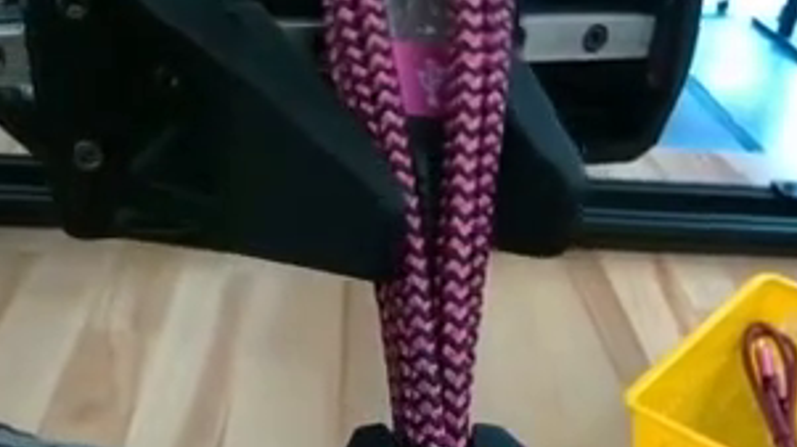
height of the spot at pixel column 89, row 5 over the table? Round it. 23 cm.
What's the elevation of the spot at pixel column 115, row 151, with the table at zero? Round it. 21 cm.
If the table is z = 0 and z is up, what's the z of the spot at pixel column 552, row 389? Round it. 0 cm.
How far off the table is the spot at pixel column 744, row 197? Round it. 2 cm.
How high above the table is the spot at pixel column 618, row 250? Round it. 0 cm.
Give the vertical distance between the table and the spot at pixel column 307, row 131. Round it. 23 cm.
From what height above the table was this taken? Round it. 26 cm.
